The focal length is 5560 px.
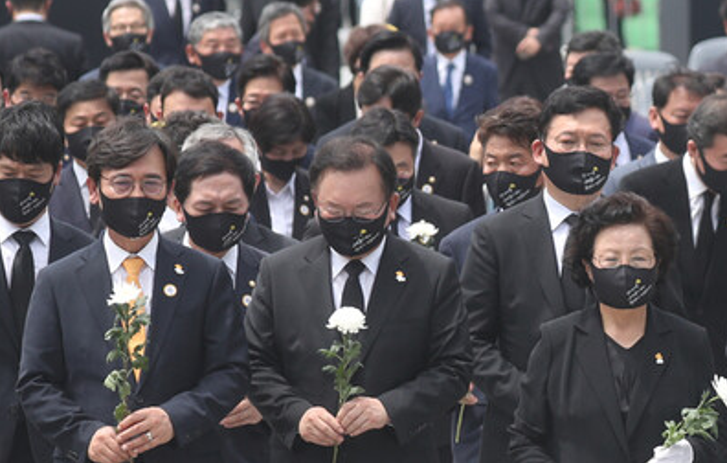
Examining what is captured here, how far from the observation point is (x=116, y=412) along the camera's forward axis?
15.7 m

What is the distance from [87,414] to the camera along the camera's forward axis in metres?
15.8

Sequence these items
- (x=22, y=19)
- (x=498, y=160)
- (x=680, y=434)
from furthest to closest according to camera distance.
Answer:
(x=22, y=19)
(x=498, y=160)
(x=680, y=434)

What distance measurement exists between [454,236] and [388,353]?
2874 millimetres

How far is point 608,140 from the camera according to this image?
1785cm

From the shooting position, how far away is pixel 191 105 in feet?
75.1

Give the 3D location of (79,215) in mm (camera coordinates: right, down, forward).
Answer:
(-1043, -57, 20525)

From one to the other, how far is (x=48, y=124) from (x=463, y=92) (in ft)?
50.8

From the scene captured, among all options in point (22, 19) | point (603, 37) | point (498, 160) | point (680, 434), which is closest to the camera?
point (680, 434)

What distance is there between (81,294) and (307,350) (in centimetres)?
68

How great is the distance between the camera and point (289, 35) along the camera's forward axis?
2990cm

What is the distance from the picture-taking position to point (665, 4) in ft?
161

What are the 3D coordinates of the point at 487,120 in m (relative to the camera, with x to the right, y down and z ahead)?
(0.45, -0.40, 20.06)

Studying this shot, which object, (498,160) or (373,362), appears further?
(498,160)

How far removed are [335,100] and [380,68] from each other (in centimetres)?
331

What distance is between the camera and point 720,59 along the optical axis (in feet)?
105

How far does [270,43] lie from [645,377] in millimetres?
14312

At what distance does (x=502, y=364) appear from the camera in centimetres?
1710

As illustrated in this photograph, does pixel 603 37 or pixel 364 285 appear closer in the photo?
pixel 364 285

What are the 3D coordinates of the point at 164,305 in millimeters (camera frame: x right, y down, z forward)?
(-569, 213, 15913)

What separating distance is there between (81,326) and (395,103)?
7.81 meters

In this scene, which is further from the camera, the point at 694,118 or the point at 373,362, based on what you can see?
the point at 694,118

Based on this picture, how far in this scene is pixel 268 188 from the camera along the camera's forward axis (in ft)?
70.1
